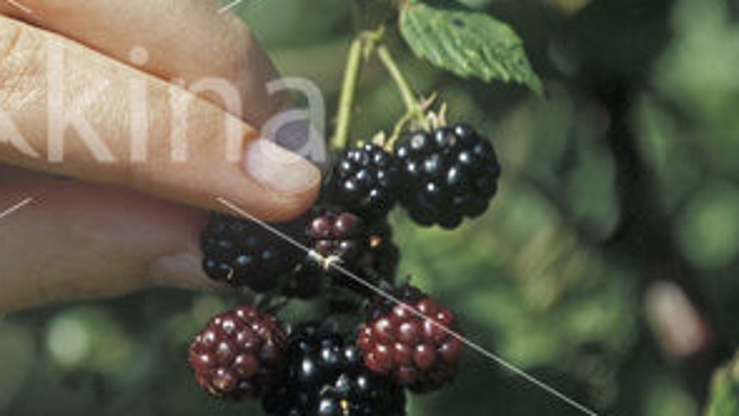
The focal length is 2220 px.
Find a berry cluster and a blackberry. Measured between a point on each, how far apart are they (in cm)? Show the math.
Berry cluster: at (356, 266), depth ≈ 27.5 cm
Blackberry: at (334, 397), depth ≈ 27.0 cm
Gap in the image plane ≈ 1.6 cm
Depth gap = 27.5 - 27.0 = 0.5 cm
Straight-line distance = √(gap in the image plane² + depth gap²) = √(1.6² + 0.5²) = 1.7 cm
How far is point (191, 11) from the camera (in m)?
0.268
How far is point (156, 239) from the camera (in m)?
0.283
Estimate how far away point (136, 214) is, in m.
0.284
